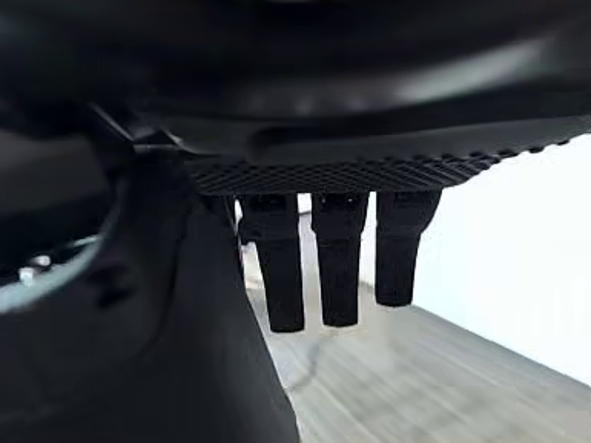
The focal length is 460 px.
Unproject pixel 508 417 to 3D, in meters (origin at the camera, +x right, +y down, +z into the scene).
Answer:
(0.413, 0.381, 0.869)

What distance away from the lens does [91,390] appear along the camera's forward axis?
0.187 feet

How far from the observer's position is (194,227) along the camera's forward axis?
0.07 metres

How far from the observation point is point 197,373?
64 mm

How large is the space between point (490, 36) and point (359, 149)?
0.070 feet

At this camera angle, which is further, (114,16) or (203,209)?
(203,209)

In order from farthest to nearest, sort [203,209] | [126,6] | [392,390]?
[392,390]
[203,209]
[126,6]

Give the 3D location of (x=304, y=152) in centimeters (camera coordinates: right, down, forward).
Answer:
(0.1, -1.0, 6.4)

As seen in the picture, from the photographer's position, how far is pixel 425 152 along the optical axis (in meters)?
0.07

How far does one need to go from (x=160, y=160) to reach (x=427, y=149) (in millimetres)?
37

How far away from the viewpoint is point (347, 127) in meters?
0.06

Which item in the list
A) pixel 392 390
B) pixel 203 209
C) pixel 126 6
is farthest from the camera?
pixel 392 390

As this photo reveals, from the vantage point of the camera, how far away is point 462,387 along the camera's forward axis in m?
0.99

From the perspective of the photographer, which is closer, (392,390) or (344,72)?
(344,72)

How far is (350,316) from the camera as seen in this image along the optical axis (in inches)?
5.94

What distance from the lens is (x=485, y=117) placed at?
0.197 feet

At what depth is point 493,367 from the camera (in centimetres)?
102.9

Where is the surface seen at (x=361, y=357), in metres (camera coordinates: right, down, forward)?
(0.174, 0.361, 1.202)

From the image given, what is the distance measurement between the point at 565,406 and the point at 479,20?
1.02 meters

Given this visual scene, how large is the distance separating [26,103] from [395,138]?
0.146 feet

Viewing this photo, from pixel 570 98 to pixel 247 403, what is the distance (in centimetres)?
6.4
